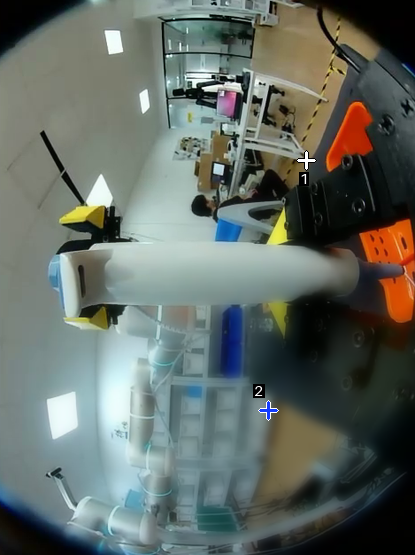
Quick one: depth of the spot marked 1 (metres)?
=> 1.50 m.
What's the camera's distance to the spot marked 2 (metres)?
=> 1.78 m.
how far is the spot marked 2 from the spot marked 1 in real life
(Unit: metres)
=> 2.89 m.
